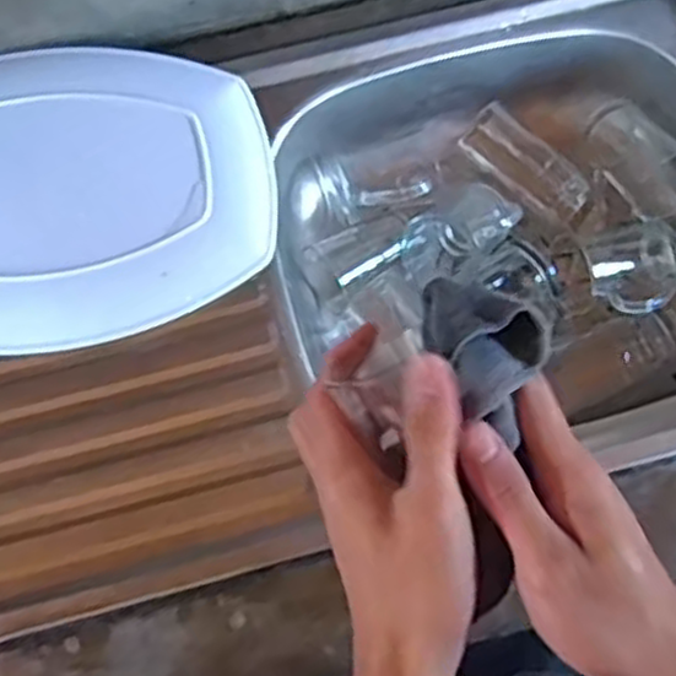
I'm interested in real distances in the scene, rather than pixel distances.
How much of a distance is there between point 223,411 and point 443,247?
0.260 m

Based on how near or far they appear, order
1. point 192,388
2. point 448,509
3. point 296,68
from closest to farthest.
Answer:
point 448,509
point 192,388
point 296,68

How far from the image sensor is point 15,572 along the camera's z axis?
2.085 ft

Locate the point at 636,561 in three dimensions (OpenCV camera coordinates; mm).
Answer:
(118, 87, 360)

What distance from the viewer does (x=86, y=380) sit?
687 millimetres

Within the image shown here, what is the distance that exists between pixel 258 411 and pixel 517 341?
1.061 feet

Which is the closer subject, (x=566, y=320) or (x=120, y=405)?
(x=120, y=405)

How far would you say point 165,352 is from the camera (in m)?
0.688

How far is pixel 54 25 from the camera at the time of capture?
27.82 inches

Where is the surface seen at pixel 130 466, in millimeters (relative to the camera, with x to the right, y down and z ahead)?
(-152, 93, 665)

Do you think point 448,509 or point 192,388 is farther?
point 192,388

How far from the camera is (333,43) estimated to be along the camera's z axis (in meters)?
0.760

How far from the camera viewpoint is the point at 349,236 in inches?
31.70

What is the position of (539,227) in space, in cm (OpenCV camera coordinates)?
(18.0, -10.0, 79.3)

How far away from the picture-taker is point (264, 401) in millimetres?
668

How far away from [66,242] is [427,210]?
318 millimetres

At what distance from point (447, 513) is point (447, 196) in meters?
0.494

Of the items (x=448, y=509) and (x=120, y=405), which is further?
(x=120, y=405)

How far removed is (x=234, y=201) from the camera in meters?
0.685

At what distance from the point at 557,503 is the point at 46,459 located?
0.427 metres

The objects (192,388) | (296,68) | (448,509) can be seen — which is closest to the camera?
(448,509)

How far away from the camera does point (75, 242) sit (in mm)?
675

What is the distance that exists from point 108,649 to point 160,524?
0.087 meters
